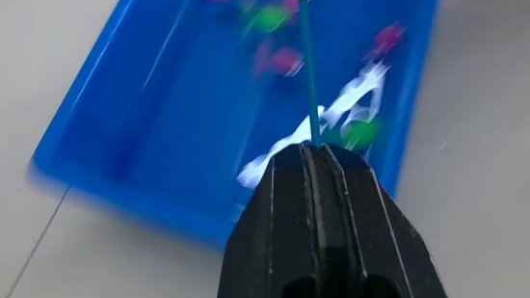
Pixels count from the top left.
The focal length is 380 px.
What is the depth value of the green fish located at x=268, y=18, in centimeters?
29.3

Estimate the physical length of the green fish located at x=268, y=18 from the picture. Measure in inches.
1.5

